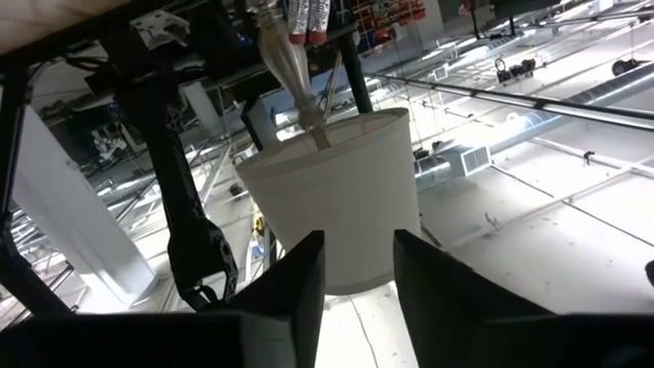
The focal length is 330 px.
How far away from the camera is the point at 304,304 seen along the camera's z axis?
0.063m

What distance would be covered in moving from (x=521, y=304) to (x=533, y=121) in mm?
3789

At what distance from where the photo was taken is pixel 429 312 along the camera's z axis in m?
0.074

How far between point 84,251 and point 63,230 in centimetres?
24.1

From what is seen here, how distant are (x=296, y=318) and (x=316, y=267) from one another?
0.072ft

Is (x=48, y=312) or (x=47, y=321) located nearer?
(x=47, y=321)

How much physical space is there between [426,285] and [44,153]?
3.535 metres

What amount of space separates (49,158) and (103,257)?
943mm

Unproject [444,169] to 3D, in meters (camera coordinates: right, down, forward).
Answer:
(1.200, -0.189, 3.484)

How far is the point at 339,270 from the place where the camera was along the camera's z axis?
0.374m

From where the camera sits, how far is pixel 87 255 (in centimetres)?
285.7

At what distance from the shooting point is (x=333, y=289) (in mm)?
382

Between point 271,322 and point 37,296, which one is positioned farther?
point 37,296

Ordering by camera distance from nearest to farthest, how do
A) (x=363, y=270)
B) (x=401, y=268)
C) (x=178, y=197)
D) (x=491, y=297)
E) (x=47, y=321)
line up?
(x=47, y=321)
(x=491, y=297)
(x=401, y=268)
(x=363, y=270)
(x=178, y=197)

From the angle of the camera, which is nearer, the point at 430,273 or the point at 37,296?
the point at 430,273

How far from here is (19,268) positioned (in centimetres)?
52.9

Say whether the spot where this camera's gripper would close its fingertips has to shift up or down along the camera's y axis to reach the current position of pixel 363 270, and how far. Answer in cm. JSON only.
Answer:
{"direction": "down", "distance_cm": 7.4}

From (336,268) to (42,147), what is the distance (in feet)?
10.928

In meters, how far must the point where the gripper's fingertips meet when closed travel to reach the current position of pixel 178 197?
0.436

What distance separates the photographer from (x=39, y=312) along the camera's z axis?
0.537 m

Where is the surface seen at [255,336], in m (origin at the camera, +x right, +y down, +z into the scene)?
(-0.008, 0.016, 0.035)

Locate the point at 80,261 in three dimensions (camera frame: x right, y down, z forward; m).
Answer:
(-2.174, 0.644, 2.849)

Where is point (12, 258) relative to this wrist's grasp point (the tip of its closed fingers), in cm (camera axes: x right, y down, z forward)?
(-51.8, 9.5, 41.6)

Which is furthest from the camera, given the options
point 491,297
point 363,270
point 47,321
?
point 363,270

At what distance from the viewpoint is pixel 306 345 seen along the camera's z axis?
0.065 m

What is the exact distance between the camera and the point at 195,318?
0.113ft

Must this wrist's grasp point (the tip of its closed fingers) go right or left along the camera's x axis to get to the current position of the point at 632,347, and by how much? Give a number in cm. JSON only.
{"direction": "right", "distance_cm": 2.2}
